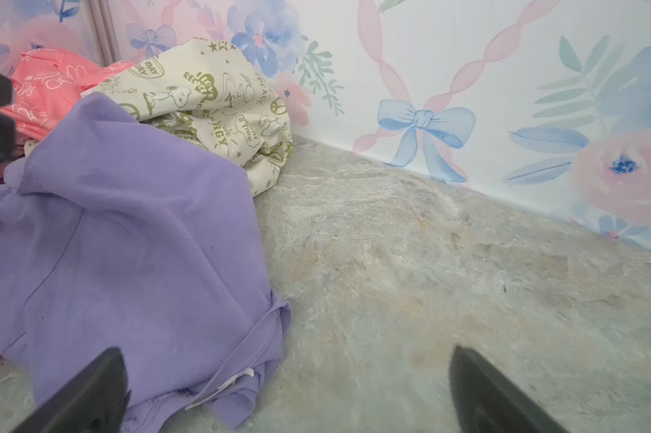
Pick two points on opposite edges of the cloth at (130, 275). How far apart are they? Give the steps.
True size ≈ 26.7 cm
Opposite edges: (30, 154), (248, 417)
Apparent size = √((248 - 30)² + (417 - 154)²) = 342 px
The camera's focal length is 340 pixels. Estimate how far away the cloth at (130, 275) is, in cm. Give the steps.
Depth = focal length · true size / apparent size = 340 · 26.7 / 342 = 26.5 cm
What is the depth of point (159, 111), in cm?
37.8
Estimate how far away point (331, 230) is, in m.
0.440
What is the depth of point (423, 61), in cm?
49.6
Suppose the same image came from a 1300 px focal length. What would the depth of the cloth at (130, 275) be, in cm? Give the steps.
Depth = focal length · true size / apparent size = 1300 · 26.7 / 342 = 101.5 cm
